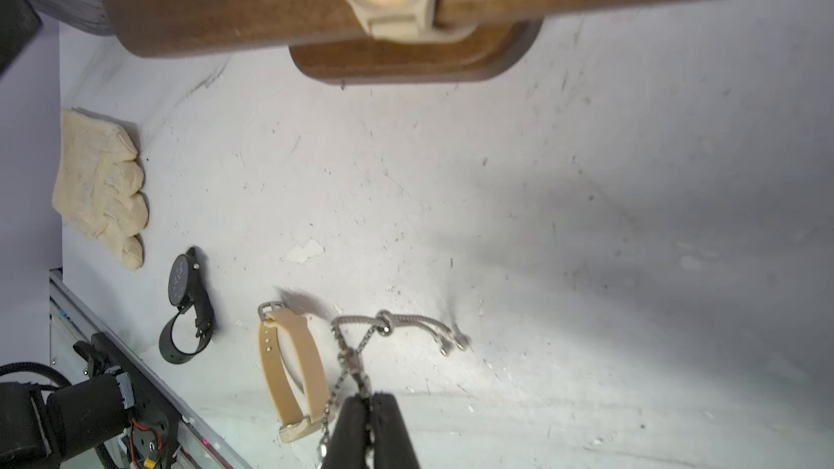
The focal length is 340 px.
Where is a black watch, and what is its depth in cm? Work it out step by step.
Location: (187, 292)
Endpoints: (171, 303), (213, 310)
Size in pixels = √((213 − 171)² + (310 − 303)²) = 43 px
Physical size ≈ 3.4 cm
Depth = focal length × physical size ÷ size in pixels = 340 × 3.4 ÷ 43 = 26.9 cm
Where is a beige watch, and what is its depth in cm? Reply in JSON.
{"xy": [278, 320], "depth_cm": 20.5}
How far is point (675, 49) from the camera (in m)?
0.114
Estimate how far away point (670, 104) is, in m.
0.115
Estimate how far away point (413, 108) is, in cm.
17.0
